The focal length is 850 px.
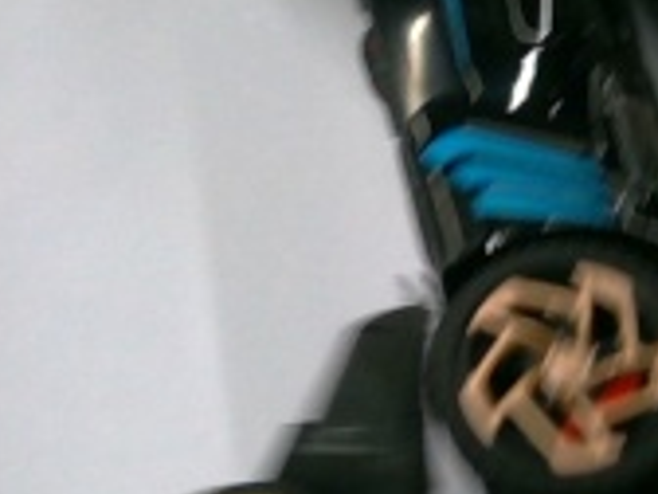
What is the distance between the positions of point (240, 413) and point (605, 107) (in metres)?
0.08

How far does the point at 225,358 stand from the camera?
5.76 inches

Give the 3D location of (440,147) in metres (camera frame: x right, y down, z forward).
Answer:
(0.012, -0.010, 0.088)

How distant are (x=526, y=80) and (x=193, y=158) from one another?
91 mm

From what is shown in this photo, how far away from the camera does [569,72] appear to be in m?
0.09

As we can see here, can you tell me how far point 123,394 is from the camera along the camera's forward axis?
14.8 cm

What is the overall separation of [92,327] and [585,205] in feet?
0.33

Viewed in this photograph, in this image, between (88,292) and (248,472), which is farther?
(88,292)

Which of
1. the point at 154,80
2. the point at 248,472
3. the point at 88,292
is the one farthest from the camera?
the point at 154,80

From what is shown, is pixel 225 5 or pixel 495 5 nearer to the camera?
pixel 495 5

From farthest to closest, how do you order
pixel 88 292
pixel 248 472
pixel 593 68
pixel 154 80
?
pixel 154 80 > pixel 88 292 > pixel 248 472 > pixel 593 68

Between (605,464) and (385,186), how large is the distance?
0.10 metres

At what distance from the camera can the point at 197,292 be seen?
0.505 ft

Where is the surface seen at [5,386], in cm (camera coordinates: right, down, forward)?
(-5.3, 2.4, 15.4)

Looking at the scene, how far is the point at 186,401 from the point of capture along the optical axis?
144 mm

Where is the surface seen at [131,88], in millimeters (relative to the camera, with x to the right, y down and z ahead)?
(-38, -31, 181)

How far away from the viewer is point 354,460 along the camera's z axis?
0.07 m

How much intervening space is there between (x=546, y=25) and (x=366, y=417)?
4.7 cm

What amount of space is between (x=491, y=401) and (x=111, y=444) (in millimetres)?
90

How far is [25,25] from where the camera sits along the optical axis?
196 millimetres

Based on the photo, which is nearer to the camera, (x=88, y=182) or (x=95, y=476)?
(x=95, y=476)

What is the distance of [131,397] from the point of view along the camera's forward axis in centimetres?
14.7

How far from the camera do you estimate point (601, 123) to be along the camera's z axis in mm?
87
